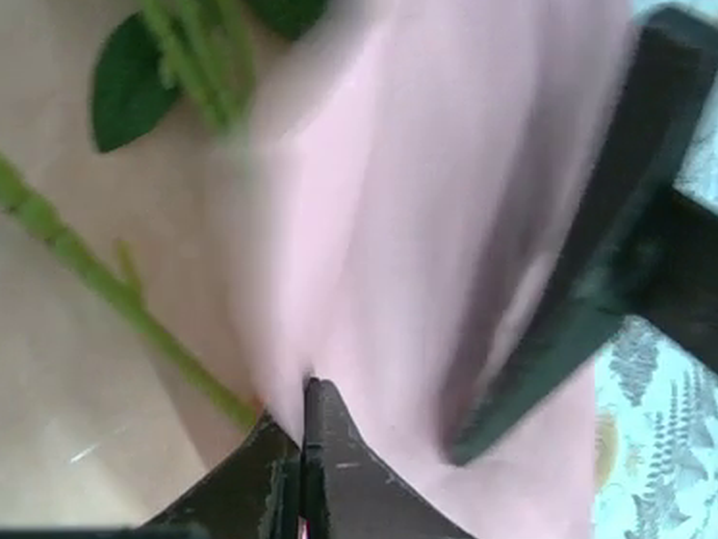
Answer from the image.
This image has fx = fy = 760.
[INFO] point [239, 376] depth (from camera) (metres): 0.182
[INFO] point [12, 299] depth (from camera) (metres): 0.138
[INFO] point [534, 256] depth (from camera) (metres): 0.243
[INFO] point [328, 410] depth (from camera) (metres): 0.126
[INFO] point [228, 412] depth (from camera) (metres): 0.177
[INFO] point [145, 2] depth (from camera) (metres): 0.147
